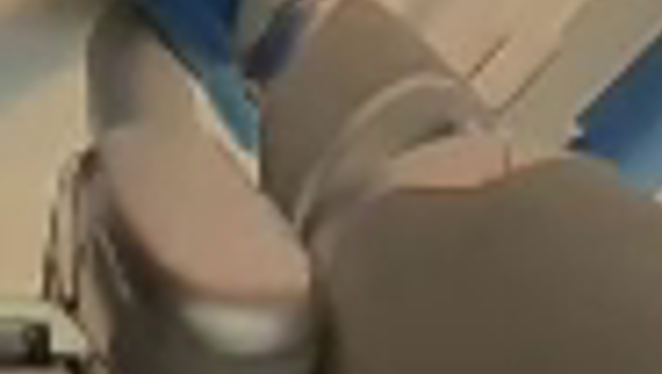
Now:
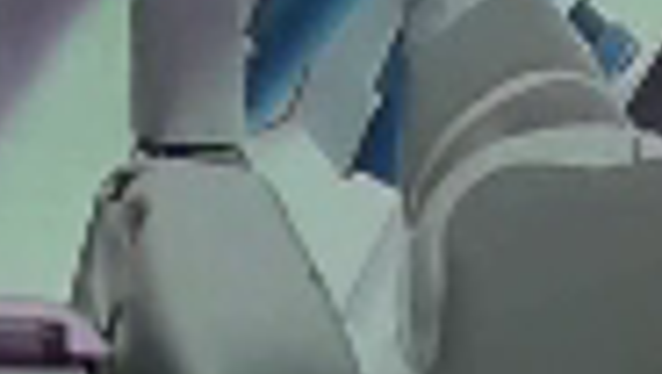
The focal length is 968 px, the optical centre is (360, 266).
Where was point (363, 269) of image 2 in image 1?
hidden
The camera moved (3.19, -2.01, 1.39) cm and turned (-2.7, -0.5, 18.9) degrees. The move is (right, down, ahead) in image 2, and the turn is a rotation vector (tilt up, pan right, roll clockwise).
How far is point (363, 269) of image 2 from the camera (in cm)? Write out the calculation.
Same point in image 1: hidden, so can't triangulate
Estimated depth ≈ 28.9 cm
